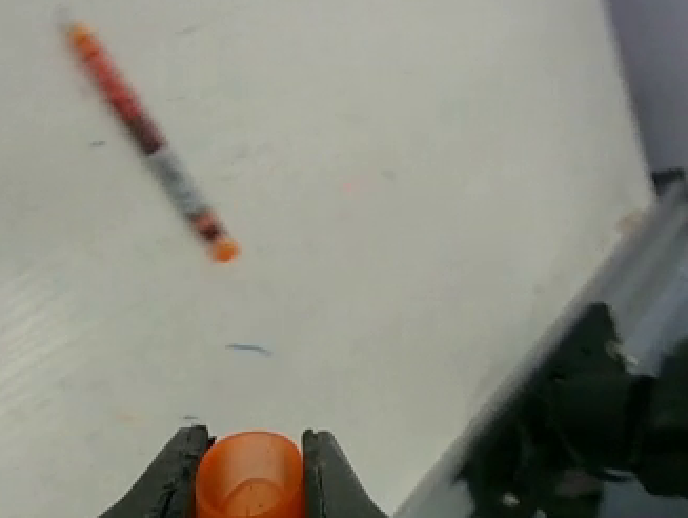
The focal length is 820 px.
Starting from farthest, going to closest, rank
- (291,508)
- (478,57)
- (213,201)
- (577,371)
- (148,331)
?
(577,371) > (478,57) > (213,201) > (148,331) > (291,508)

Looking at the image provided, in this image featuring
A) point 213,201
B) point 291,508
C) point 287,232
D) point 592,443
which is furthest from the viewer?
point 592,443

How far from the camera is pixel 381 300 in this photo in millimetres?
448

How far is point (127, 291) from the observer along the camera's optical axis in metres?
0.33

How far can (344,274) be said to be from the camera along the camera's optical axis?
428mm

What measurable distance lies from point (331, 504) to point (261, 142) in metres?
0.30

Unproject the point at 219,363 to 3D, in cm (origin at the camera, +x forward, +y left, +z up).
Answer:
(36.5, 5.6, -4.7)

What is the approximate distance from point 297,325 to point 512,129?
0.765ft

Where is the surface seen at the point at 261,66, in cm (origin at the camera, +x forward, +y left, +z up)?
(39.3, 3.9, 9.1)

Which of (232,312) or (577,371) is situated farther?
(577,371)

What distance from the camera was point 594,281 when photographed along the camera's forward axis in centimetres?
62.2

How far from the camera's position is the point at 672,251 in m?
0.72

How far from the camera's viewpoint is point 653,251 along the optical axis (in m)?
0.69

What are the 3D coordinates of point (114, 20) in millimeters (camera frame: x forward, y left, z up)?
(336, 94, 97)

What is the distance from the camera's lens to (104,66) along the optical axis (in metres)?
0.33

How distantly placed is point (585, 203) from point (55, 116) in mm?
421

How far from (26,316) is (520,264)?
0.34m

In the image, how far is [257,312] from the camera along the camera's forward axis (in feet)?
1.26

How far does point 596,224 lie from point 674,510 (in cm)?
26.4

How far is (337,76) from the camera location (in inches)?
16.97

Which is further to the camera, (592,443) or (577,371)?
(577,371)

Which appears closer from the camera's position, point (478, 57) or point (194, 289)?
point (194, 289)

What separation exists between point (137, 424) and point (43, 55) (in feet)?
0.49
